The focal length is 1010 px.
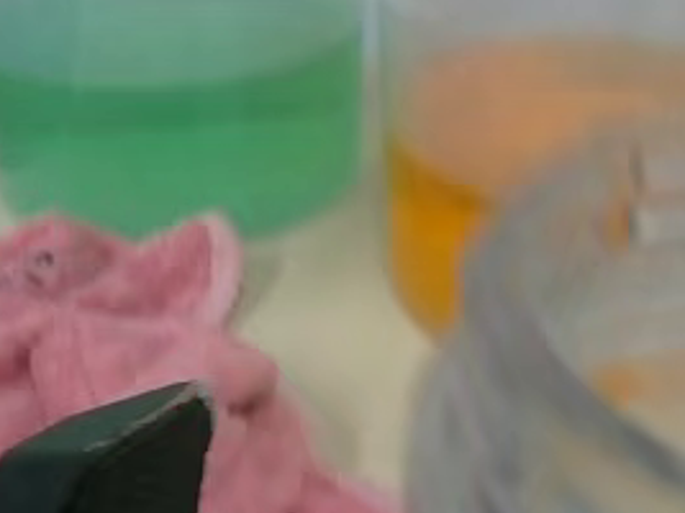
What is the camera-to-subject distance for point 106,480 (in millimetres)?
73

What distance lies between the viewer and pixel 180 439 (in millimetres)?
88

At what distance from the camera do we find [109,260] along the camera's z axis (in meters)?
0.382

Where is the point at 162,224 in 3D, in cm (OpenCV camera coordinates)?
(-6.9, -1.2, 40.5)

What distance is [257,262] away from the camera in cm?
40.6

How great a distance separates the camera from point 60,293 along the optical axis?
0.351m

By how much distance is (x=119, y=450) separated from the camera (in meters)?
0.076

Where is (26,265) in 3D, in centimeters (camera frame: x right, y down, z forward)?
(-10.9, 0.4, 36.8)

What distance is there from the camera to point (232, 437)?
0.279 meters

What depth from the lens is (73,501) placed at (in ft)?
0.226

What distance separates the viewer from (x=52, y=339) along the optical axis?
307mm
